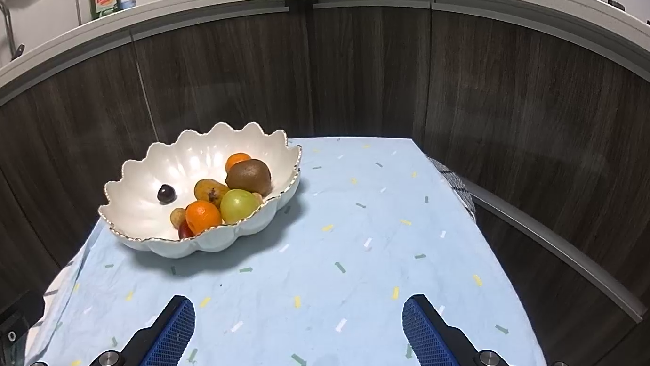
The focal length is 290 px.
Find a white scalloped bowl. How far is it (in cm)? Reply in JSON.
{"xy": [135, 216], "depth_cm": 36.7}
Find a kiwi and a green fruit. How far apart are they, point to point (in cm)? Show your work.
Kiwi: at (250, 176), depth ≈ 37.4 cm
Green fruit: at (240, 204), depth ≈ 33.0 cm
Gap across the image ≈ 3.9 cm
Depth gap = 37.4 - 33.0 = 4.4 cm
Total distance = √(gap across the image² + depth gap²) = √(3.9² + 4.4²) = 5.9 cm
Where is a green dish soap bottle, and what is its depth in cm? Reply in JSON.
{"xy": [99, 6], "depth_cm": 60.3}
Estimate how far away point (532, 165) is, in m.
0.352
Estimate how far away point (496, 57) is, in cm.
32.4
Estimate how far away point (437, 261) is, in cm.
29.1
